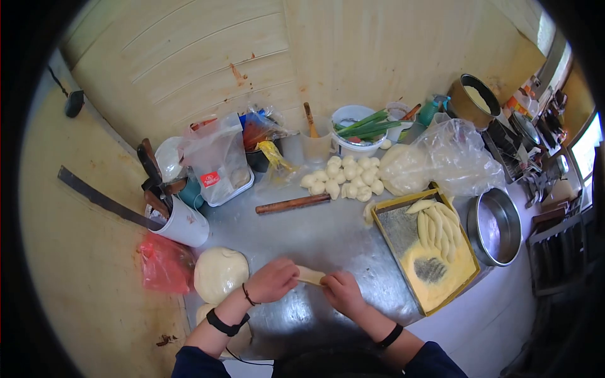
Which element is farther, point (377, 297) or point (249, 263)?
point (249, 263)

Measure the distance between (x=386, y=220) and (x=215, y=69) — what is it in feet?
2.29

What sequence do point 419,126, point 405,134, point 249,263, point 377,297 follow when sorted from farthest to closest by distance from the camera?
point 419,126, point 405,134, point 249,263, point 377,297

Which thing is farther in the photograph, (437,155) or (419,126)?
(419,126)

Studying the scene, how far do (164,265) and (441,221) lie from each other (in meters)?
0.84

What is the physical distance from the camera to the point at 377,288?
1.677ft

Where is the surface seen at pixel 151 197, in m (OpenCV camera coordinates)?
(-0.330, 0.015, 0.296)

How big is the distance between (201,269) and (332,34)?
0.78 meters

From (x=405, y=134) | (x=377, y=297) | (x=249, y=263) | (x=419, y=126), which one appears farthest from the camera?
(x=419, y=126)

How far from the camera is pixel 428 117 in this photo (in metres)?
0.76

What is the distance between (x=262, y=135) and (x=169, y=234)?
396 millimetres

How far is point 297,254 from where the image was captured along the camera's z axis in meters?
0.56

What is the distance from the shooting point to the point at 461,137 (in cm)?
53.7

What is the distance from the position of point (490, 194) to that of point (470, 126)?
0.33 meters

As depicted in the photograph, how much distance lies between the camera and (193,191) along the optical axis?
570 mm

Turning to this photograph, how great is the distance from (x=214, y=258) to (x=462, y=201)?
95.3 centimetres

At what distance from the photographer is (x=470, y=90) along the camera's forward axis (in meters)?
0.57

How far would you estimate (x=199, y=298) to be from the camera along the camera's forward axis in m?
0.48

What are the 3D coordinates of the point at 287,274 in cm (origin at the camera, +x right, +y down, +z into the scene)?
(-5.0, 17.0, 36.3)

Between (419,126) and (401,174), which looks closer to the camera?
(401,174)

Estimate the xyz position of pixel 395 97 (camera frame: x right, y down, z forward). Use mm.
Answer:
(351, -392, 694)

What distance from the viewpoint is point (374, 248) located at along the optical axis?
1.824 feet

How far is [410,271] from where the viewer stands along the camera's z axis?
50.2 centimetres
